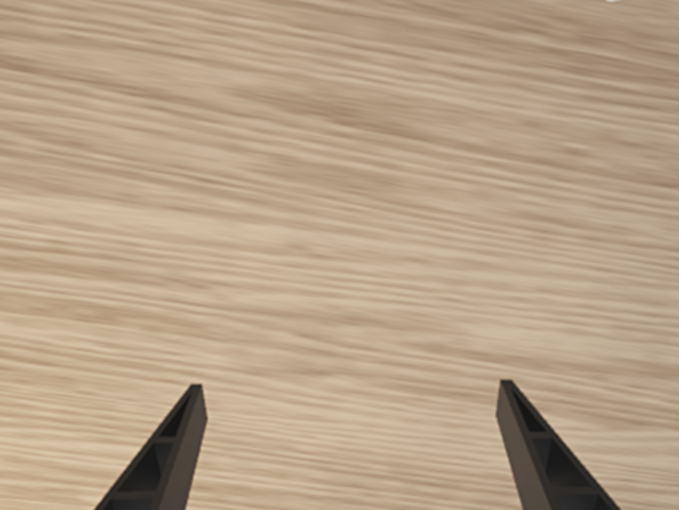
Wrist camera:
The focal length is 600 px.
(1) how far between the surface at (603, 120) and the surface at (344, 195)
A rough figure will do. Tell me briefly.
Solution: That's roughly 4 inches.
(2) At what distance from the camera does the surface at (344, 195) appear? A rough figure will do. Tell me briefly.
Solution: 10 inches.
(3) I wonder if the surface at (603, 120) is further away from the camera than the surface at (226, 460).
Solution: no
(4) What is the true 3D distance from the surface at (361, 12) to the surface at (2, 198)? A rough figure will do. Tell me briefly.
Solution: Roughly 7 inches.
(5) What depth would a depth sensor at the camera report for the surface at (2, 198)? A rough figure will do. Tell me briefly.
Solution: Somewhere near 10 inches.
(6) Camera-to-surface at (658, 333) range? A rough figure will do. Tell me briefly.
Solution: 12 inches.
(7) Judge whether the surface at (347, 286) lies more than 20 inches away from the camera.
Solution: no
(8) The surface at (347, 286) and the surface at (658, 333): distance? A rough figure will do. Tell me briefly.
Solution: It comes to 6 inches.
